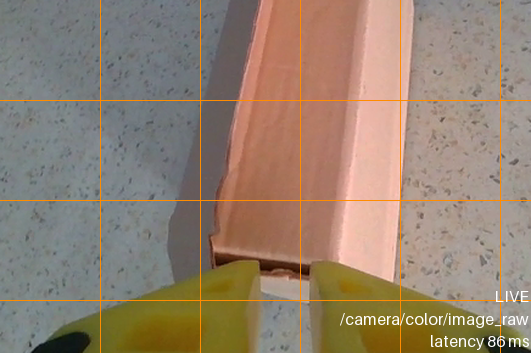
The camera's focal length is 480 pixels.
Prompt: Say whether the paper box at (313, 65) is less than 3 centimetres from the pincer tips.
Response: No

